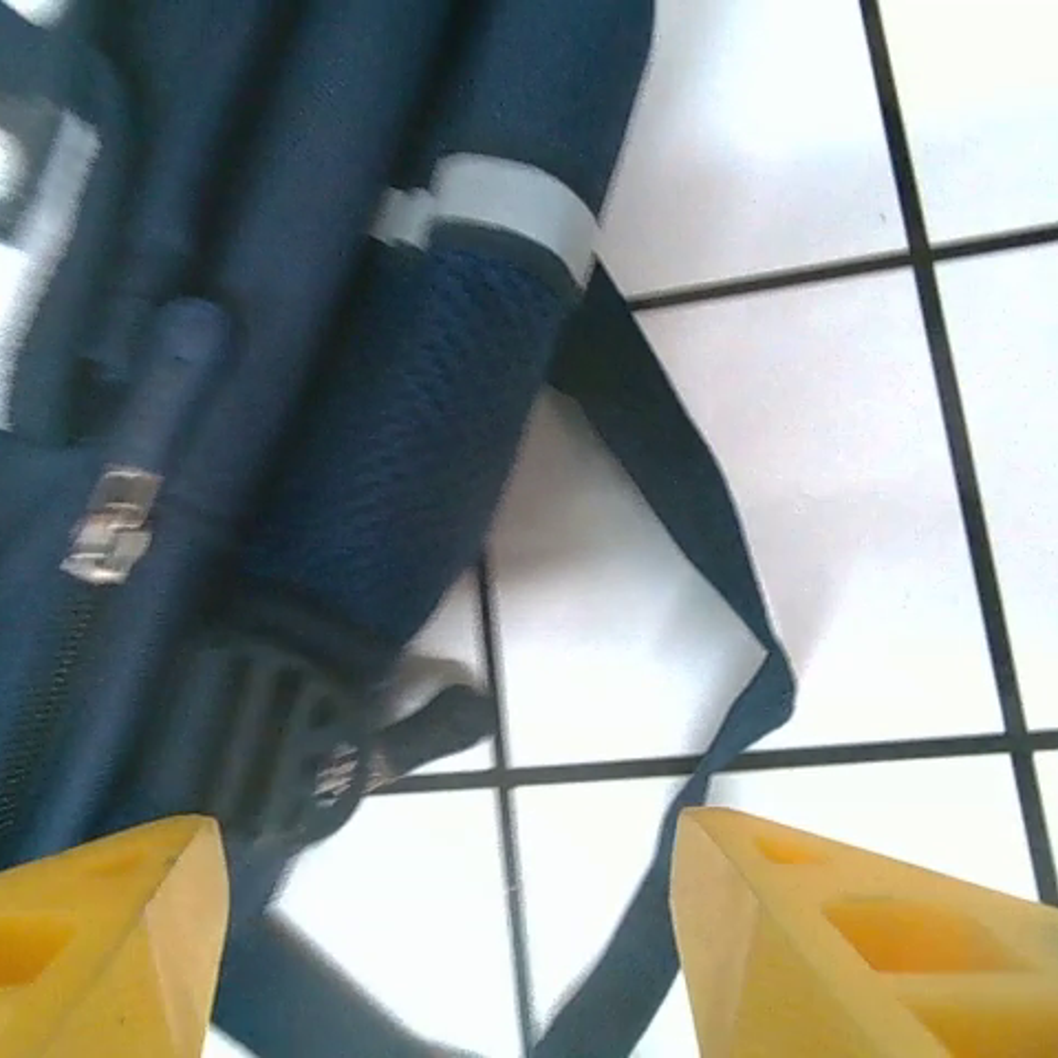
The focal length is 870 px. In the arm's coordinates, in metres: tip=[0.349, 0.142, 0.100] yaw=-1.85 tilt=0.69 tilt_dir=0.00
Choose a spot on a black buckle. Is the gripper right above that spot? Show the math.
Black buckle: pixel (276, 741)
Spot straight below the gripper: (546, 786)
Gap right in the picture ≈ -0.035 m
Gap up in the picture ≈ 0.011 m
Picture right, in the arm's axes = (cos(yaw), sin(yaw)) = (cos(-1.85), sin(-1.85)) = (-0.276, -0.961)
Picture up, in the arm's axes = (-sin(yaw), cos(yaw)) = (0.961, -0.276)
Move = gap right × picture right + gap up × picture up = -0.035 × (-0.276, -0.961) + 0.011 × (0.961, -0.276) = (0.020, 0.031) m
Goal = tip + move = (0.349, 0.142) + (0.020, 0.031) = (0.369, 0.173) m
Distance to move = √(0.020² + 0.031²) = 0.037 m
Lined up (within 0.02 m)? 0.037 ≥ 0.02, so no
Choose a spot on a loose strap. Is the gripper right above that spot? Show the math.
Loose strap: pixel (726, 545)
Spot straight below the gripper: (546, 786)
Gap right in the picture ≈ 0.039 m
Gap up in the picture ≈ 0.048 m
Picture right, in the arm's axes = (cos(yaw), sin(yaw)) = (cos(-1.85), sin(-1.85)) = (-0.276, -0.961)
Picture up, in the arm's axes = (-sin(yaw), cos(yaw)) = (0.961, -0.276)
Move = gap right × picture right + gap up × picture up = 0.039 × (-0.276, -0.961) + 0.048 × (0.961, -0.276) = (0.035, -0.051) m
Goal = tip + move = (0.349, 0.142) + (0.035, -0.051) = (0.384, 0.091) m
Distance to move = √(0.035² + (-0.051)²) = 0.062 m
Lined up (within 0.02 m)? 0.062 ≥ 0.02, so no
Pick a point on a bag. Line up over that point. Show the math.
Bag: pixel (56, 441)
Spot straight below the gripper: (546, 786)
Gap right in the picture ≈ -0.070 m
Gap up in the picture ≈ 0.060 m
Picture right, in the arm's axes = (cos(yaw), sin(yaw)) = (cos(-1.85), sin(-1.85)) = (-0.276, -0.961)
Picture up, in the arm's axes = (-sin(yaw), cos(yaw)) = (0.961, -0.276)
Move = gap right × picture right + gap up × picture up = -0.070 × (-0.276, -0.961) + 0.060 × (0.961, -0.276) = (0.077, 0.051) m
Goal = tip + move = (0.349, 0.142) + (0.077, 0.051) = (0.426, 0.193) m
Distance to move = √(0.077² + 0.051²) = 0.092 m
Lined up already (within 0.02 m)? 0.092 ≥ 0.02, so no
